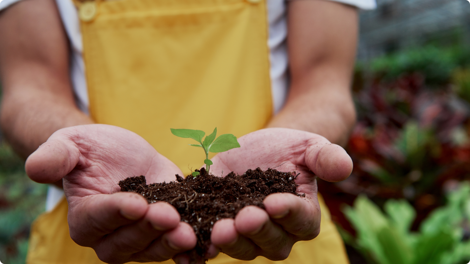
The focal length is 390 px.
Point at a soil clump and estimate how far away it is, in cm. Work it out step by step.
Pixel: (213, 197)
Edges: (122, 190), (303, 194)
Size in pixels = √((303 − 122)² + (194 − 190)²) = 181 px
Real size ≈ 11.5 cm
Distance = focal length × real size ÷ size in pixels = 390 × 11.5 ÷ 181 = 24.8 cm
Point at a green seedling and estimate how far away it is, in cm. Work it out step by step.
Pixel: (208, 143)
Edges: (171, 132), (239, 147)
Size in pixels = √((239 − 171)² + (147 − 132)²) = 70 px
Real size ≈ 4.6 cm
Distance = focal length × real size ÷ size in pixels = 390 × 4.6 ÷ 70 = 25.6 cm
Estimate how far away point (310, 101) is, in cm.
34.8
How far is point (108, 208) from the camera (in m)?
0.203
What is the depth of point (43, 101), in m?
0.335
